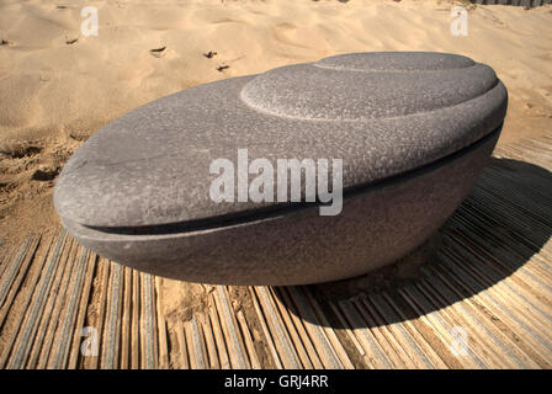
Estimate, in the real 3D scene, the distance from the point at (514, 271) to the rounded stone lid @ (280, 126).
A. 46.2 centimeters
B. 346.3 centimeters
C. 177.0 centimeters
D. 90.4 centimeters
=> D
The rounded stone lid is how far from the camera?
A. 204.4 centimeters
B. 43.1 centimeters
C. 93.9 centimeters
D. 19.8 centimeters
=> C
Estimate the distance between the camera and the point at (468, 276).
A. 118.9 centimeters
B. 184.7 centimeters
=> A
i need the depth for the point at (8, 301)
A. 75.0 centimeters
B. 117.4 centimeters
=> B
